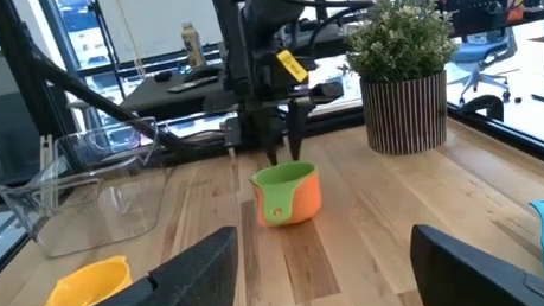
Supposing the image were spun a quarter turn four times, would the orange cup at pixel 294,191 lie to the left or right of the yellow cup at pixel 97,281? Answer: right
In the camera image, is it false that the yellow cup at pixel 97,281 isn't on the orange cup at pixel 294,191's left? Answer: yes
A scanner reads this picture one horizontal line at a time, beginning with the bottom line. Which of the yellow cup at pixel 97,281 or the orange cup at pixel 294,191 does it reach first? Answer: the yellow cup
